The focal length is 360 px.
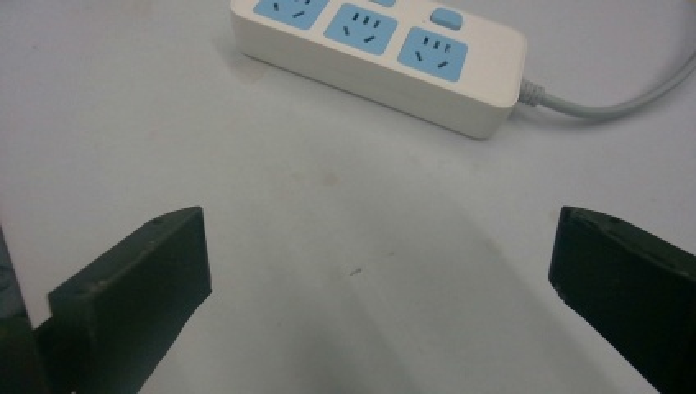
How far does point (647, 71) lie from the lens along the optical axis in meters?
0.252

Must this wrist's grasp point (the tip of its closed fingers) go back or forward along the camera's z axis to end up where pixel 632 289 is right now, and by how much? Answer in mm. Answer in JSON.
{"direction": "back", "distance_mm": 42}

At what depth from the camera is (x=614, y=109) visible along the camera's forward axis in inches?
8.55

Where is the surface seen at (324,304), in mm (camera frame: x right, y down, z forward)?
(-10, 47, 155)

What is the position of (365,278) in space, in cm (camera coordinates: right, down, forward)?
(0.8, 3.7, 16.2)

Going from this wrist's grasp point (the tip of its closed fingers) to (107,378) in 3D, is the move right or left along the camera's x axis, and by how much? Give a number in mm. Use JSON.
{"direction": "left", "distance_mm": 49}

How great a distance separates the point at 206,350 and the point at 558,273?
0.423ft

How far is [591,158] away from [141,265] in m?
0.235

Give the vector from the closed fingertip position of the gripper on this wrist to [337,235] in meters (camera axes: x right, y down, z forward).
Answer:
(-0.014, 0.012, 0.058)

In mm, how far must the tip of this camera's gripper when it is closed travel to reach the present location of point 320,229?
63

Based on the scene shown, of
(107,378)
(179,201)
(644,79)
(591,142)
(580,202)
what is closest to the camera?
(107,378)

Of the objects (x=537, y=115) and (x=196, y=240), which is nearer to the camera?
(x=196, y=240)

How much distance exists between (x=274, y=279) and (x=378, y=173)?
0.248 ft

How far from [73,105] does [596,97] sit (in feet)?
1.034

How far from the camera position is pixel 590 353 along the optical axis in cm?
15.7

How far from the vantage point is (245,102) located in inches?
7.94

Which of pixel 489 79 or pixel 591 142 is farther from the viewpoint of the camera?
pixel 591 142

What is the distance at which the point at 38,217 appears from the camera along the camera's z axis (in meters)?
0.160

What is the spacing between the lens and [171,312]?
0.248 feet

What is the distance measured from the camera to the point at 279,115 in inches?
7.86

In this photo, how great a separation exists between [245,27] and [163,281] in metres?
0.167

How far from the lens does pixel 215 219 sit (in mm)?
168

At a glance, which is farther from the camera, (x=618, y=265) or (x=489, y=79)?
(x=489, y=79)

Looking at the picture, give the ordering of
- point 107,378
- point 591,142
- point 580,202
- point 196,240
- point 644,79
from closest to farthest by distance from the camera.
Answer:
point 107,378 → point 196,240 → point 580,202 → point 591,142 → point 644,79

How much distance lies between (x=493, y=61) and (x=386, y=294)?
139 mm

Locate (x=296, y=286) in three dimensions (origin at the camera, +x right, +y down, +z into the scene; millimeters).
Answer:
(-23, 40, 157)

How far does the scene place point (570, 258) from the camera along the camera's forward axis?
85mm
